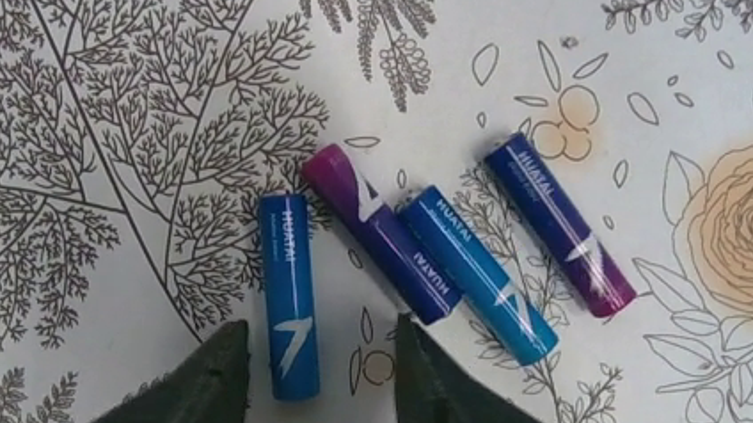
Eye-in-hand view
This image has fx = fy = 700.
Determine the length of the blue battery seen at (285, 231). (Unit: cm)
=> 4.3 cm
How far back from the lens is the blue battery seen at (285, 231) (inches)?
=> 5.7 in
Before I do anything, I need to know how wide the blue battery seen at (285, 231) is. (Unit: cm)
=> 1.0 cm
